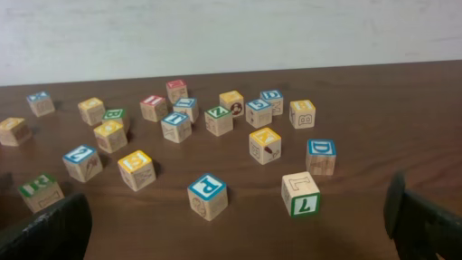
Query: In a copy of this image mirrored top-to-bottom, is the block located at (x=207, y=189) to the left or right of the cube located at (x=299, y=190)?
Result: Left.
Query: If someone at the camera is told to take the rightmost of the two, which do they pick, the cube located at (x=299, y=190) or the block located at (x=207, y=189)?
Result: The cube.
